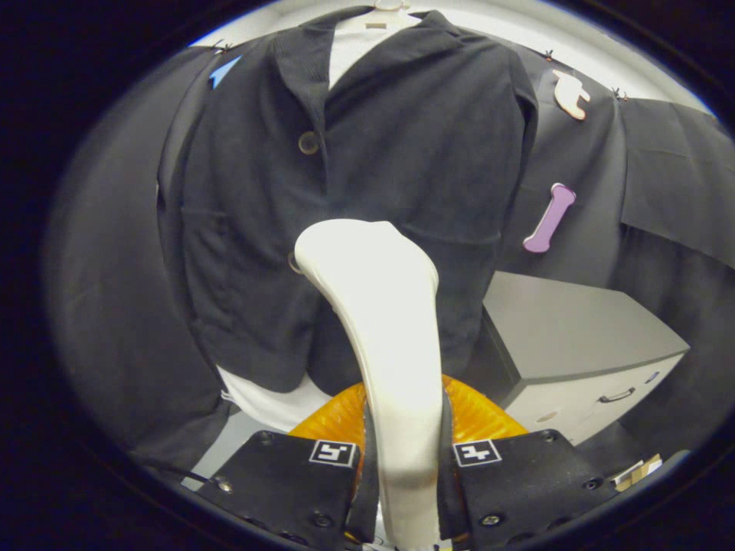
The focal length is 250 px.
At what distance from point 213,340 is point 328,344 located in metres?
0.15

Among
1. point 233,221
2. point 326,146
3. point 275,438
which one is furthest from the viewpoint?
point 233,221

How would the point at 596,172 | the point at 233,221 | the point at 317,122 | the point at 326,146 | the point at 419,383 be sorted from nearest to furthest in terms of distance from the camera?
the point at 419,383, the point at 317,122, the point at 326,146, the point at 233,221, the point at 596,172

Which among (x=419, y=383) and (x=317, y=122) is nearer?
(x=419, y=383)

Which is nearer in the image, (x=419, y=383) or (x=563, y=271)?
(x=419, y=383)

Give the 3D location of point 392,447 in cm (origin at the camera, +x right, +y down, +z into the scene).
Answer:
(0.7, 8.7, 8.6)

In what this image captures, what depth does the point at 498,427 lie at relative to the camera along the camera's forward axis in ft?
0.23

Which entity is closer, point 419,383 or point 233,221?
point 419,383

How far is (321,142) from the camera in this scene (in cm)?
18.5

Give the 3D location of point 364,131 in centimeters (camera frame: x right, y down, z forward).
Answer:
(-1.0, -14.4, 18.6)

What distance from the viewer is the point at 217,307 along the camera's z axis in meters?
0.25

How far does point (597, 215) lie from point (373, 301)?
3.242 feet

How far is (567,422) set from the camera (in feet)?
0.72

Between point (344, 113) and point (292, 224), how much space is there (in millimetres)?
126

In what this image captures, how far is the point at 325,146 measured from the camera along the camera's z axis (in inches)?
7.45

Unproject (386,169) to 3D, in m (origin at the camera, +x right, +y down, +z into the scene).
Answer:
(0.013, -0.105, 0.199)

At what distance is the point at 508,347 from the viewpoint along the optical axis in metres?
0.23

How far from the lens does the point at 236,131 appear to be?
0.18 meters

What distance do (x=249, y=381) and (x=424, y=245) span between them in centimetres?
29.1

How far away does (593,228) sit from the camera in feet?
2.05

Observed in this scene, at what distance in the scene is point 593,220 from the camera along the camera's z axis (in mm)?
614

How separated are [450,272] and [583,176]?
0.83 metres

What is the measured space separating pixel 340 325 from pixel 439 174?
0.19m
